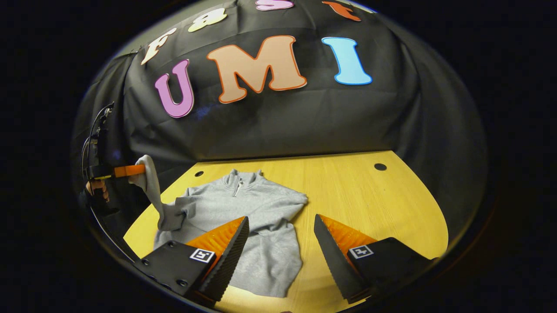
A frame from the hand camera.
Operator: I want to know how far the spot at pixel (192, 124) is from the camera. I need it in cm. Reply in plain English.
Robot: The range from the camera to the spot at pixel (192, 124) is 58.3 cm.
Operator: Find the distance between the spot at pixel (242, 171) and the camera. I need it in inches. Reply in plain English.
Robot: The range from the camera to the spot at pixel (242, 171) is 24.1 in.
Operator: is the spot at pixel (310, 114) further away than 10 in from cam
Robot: yes
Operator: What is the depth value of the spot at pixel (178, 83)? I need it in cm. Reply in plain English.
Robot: The camera is separated from the spot at pixel (178, 83) by 43.0 cm.
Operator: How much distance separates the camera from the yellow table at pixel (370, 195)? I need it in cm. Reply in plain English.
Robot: The yellow table at pixel (370, 195) lies at roughly 34.3 cm from the camera.
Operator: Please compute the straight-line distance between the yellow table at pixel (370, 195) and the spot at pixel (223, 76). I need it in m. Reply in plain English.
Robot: Measured point to point, the yellow table at pixel (370, 195) and the spot at pixel (223, 76) are 0.740 m apart.
